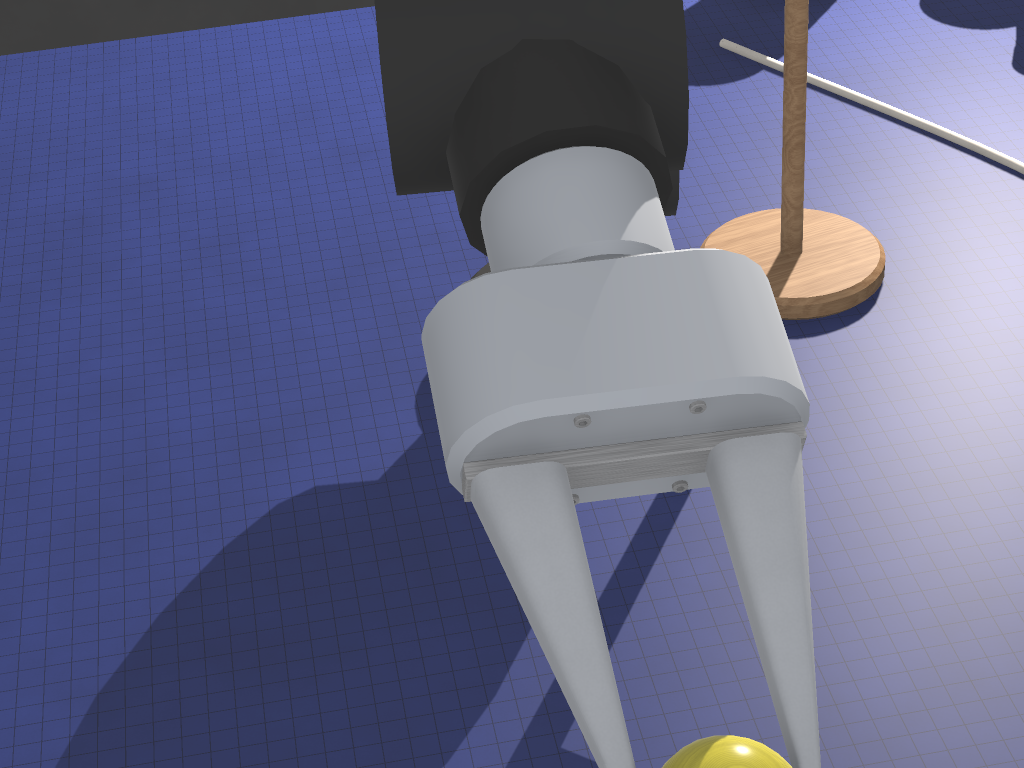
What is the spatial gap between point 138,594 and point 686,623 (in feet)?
0.818

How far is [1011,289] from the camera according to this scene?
101.7 cm

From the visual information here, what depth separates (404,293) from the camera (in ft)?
3.462

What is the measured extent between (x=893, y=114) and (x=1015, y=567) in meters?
0.435

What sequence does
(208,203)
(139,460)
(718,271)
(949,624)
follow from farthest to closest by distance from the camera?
(208,203) > (139,460) > (949,624) > (718,271)

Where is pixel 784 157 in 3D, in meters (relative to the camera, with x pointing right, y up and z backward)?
(0.145, 0.121, -1.002)

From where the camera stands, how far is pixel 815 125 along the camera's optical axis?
1.189m

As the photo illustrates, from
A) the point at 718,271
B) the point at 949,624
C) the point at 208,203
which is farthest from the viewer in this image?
the point at 208,203

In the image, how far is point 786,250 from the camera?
103.2 cm

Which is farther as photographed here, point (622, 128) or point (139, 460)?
point (139, 460)

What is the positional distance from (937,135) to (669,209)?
0.320 m

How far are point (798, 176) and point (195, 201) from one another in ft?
1.251

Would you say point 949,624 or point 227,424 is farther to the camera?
point 227,424

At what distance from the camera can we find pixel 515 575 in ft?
1.723

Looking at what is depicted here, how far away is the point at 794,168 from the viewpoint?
1.002 metres

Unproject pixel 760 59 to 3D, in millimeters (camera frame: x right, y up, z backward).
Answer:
(167, 218, -1263)

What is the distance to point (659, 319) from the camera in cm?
55.1

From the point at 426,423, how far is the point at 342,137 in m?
0.329

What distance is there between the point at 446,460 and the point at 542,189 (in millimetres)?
93

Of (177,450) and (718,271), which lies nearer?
(718,271)

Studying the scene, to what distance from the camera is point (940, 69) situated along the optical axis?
1.242 meters

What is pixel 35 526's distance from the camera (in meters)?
0.903

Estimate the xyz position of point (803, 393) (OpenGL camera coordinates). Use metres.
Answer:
(0.086, -0.003, -0.553)
